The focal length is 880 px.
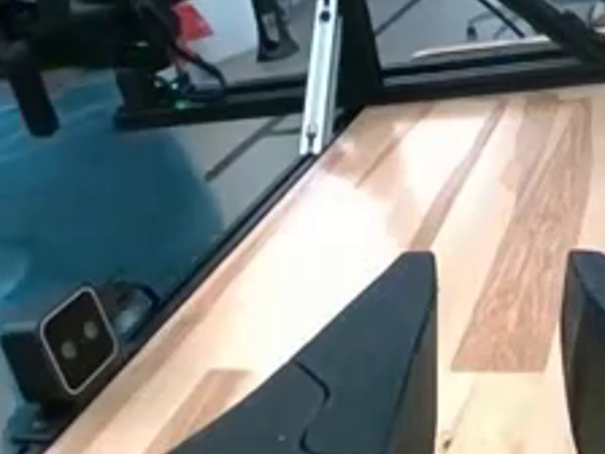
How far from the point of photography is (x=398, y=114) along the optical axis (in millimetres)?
786

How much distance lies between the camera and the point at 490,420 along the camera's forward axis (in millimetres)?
384

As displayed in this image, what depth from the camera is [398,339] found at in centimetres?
8.1

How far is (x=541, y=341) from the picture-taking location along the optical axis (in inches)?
16.66

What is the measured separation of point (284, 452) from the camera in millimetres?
63

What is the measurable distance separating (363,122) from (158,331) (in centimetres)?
33.0

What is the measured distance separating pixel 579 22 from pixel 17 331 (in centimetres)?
51.7

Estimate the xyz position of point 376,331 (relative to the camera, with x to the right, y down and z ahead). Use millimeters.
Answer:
(7, 9, 83)

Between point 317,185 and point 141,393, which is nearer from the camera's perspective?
point 141,393

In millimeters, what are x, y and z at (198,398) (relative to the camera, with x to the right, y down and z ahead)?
(-50, 85, 464)

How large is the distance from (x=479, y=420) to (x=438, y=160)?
0.313 meters

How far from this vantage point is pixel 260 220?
0.651 meters

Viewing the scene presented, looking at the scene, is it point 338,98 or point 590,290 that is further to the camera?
point 338,98

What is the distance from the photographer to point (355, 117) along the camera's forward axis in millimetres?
808

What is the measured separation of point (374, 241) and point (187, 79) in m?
0.476

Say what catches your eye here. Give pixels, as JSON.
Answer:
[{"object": "person", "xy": [58, 206]}]

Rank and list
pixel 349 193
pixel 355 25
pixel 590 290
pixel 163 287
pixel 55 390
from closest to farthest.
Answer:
pixel 590 290 → pixel 55 390 → pixel 163 287 → pixel 349 193 → pixel 355 25

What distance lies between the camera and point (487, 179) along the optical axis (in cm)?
61.1
